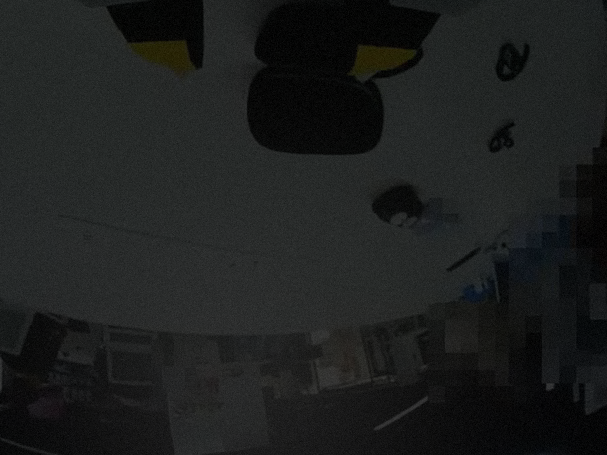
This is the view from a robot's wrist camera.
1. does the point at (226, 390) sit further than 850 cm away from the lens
nope
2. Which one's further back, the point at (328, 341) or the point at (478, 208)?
the point at (328, 341)
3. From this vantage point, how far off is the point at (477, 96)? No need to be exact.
20 cm
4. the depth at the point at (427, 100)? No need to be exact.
20 cm
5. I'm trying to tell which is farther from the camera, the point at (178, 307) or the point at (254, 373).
the point at (254, 373)
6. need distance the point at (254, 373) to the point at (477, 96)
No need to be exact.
568 cm
